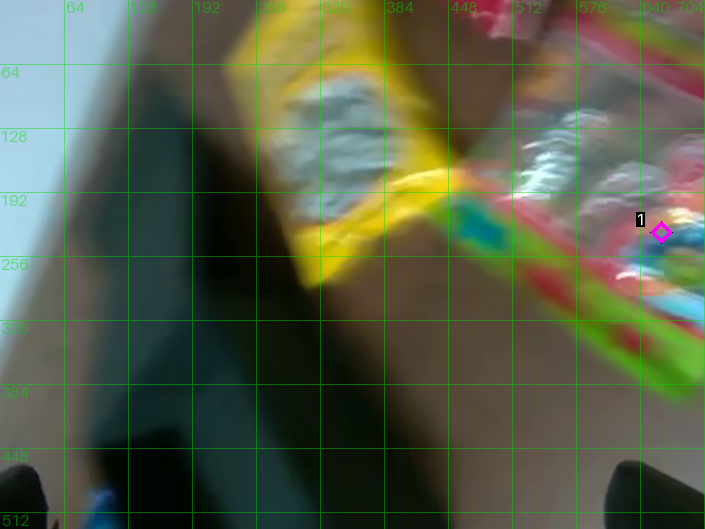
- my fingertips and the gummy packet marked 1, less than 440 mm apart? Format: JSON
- {"answer": true}
